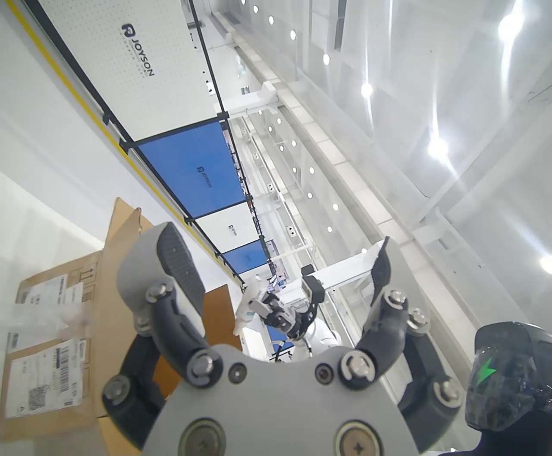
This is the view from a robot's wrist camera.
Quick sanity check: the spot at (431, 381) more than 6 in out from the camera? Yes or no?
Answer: no
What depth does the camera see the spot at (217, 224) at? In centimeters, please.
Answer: 361.0 cm
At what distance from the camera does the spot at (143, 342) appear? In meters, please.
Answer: 0.080 m
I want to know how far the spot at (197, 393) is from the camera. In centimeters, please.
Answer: 5.4 cm
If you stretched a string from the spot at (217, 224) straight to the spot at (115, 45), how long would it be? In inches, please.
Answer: 100.0 in
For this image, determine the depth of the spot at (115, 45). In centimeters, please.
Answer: 147.7 cm
